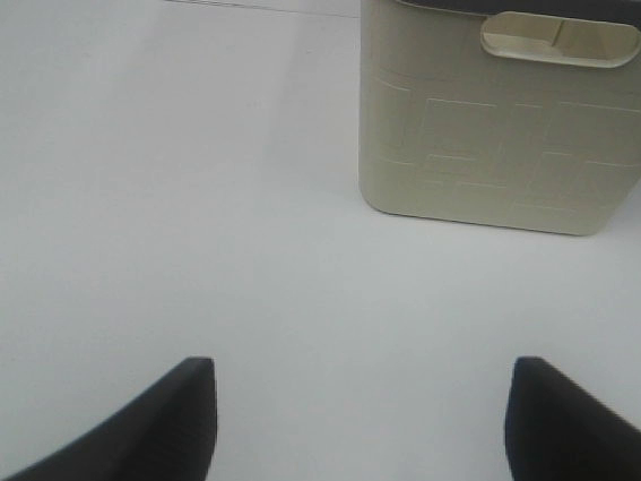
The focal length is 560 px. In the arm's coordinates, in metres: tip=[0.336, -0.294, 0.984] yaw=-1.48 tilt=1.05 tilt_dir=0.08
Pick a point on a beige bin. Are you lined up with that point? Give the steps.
Beige bin: pixel (511, 118)
Where the gripper would land if lowered vertically: below the picture
Error right in the picture ≈ 0.105 m
Error up in the picture ≈ 0.250 m
Picture right, in the arm's axes = (cos(yaw), sin(yaw)) = (cos(-1.48), sin(-1.48)) = (0.091, -0.996)
Picture up, in the arm's axes = (-sin(yaw), cos(yaw)) = (0.996, 0.091)
Move = error right × picture right + error up × picture up = 0.105 × (0.091, -0.996) + 0.250 × (0.996, 0.091) = (0.259, -0.082) m
Goal = tip + move = (0.336, -0.294) + (0.259, -0.082) = (0.595, -0.376) m
Distance to move = √(0.259² + (-0.082)²) = 0.272 m
Lined up (within 0.02 m)? 0.272 ≥ 0.02, so no
